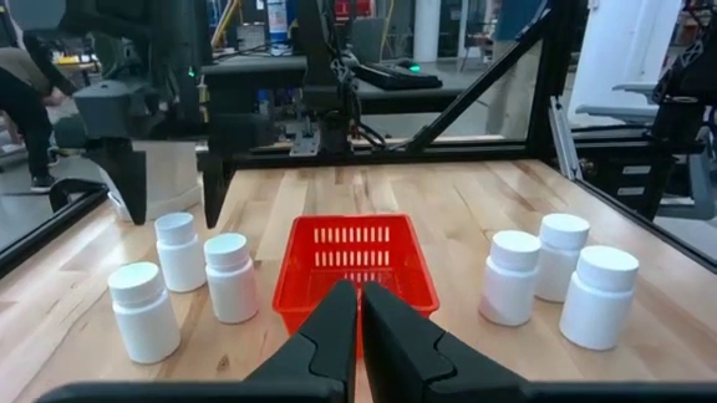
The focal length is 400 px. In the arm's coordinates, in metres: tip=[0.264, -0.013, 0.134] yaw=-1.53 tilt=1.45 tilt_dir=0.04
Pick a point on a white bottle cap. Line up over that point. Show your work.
White bottle cap: at (608, 268)
Where the gripper would land: below the image
Offset right in the image ≈ 0.157 m
Offset up in the image ≈ 0.113 m
Image right, in the arm's axes = (cos(yaw), sin(yaw)) = (cos(-1.53), sin(-1.53)) = (0.041, -0.999)
Image up, in the arm's axes = (-sin(yaw), cos(yaw)) = (0.999, 0.041)
Move = offset right * image right + offset up * image up = 0.157 * (0.041, -0.999) + 0.113 * (0.999, 0.041) = (0.119, -0.152) m
New position = tip + move = (0.264, -0.013) + (0.119, -0.152) = (0.383, -0.165) m
Length of the move = sqrt(0.119^2 + (-0.152)^2) = 0.193 m
Already lined up (within 0.02 m)? 0.193 >= 0.02, so no
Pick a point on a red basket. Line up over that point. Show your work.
Red basket: at (361, 249)
Where the gripper would land: below the image
Offset right in the image ≈ 0.019 m
Offset up in the image ≈ 0.222 m
Image right, in the arm's axes = (cos(yaw), sin(yaw)) = (cos(-1.53), sin(-1.53)) = (0.041, -0.999)
Image up, in the arm's axes = (-sin(yaw), cos(yaw)) = (0.999, 0.041)
Move = offset right * image right + offset up * image up = 0.019 * (0.041, -0.999) + 0.222 * (0.999, 0.041) = (0.223, -0.010) m
New position = tip + move = (0.264, -0.013) + (0.223, -0.010) = (0.487, -0.023) m
Length of the move = sqrt(0.223^2 + (-0.010)^2) = 0.223 m
Already lined up (within 0.02 m)? 0.223 >= 0.02, so no
